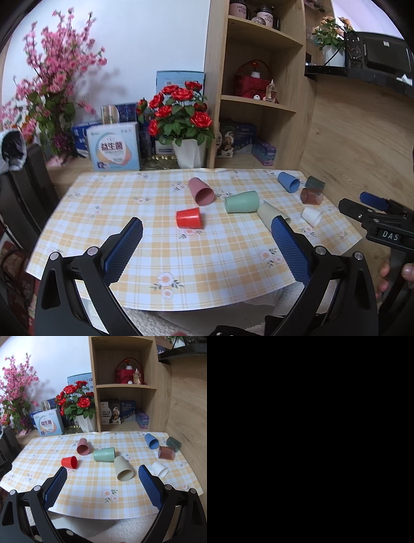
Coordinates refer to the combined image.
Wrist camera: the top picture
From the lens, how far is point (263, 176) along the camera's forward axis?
0.760 metres

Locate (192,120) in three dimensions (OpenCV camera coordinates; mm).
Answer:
(-49, -190, 564)

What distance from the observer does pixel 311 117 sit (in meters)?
0.696

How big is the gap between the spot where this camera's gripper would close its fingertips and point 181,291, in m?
0.276

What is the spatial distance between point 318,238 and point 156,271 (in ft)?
1.687

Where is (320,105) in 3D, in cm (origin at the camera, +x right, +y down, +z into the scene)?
(59.7, -34.9, 62.3)

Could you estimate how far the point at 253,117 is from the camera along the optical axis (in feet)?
3.296

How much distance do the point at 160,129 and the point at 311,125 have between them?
30.54 inches

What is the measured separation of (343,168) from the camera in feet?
1.735

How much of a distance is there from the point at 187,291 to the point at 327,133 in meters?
0.856

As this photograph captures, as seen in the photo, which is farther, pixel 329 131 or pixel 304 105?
pixel 304 105

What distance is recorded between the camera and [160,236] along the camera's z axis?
0.411 m

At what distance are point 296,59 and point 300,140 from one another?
45.8cm

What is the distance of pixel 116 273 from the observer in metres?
0.064

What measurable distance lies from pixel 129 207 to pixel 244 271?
1.355 ft

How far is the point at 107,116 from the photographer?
70.6 cm

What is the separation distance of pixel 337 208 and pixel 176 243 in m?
0.719

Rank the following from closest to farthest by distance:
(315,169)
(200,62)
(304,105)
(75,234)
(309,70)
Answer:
(75,234) → (309,70) → (304,105) → (315,169) → (200,62)

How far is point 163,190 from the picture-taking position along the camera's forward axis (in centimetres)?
60.4

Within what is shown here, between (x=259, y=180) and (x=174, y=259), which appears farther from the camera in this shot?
(x=259, y=180)

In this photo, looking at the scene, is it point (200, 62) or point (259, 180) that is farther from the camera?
point (200, 62)

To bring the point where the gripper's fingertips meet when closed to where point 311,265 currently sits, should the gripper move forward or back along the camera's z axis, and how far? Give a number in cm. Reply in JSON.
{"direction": "back", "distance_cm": 7.4}

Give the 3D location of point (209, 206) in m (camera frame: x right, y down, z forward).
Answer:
(0.010, 0.122, 0.542)

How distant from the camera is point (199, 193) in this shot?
57.9 cm

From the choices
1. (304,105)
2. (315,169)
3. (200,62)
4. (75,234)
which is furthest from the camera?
(200,62)

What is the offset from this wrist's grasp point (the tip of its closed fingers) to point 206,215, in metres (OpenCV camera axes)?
(0.003, 0.108, 0.372)

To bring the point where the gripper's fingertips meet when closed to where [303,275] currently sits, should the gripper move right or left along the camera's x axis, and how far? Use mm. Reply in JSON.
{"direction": "right", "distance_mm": 51}
